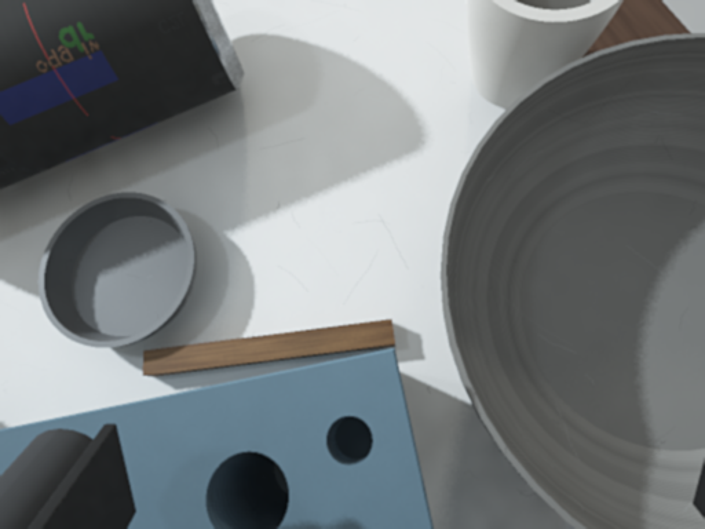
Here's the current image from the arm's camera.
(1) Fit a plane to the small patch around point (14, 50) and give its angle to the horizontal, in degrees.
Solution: 24 degrees.
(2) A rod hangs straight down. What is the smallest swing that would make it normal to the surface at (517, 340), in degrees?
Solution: 36 degrees.
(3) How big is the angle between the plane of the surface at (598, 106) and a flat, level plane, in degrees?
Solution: 59 degrees.
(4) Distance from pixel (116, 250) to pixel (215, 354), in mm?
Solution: 55 millimeters.
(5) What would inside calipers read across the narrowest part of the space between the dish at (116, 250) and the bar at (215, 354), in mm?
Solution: 3 millimeters.
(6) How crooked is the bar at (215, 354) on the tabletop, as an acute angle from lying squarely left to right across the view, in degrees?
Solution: 6 degrees.
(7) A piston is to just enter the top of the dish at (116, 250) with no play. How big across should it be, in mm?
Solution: 49 millimeters.
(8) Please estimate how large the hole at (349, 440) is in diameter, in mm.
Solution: 9 millimeters.
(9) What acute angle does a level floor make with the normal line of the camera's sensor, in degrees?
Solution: 73 degrees.
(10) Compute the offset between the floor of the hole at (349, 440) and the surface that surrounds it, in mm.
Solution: 15 millimeters.
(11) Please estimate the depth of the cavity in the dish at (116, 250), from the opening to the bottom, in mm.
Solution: 10 millimeters.
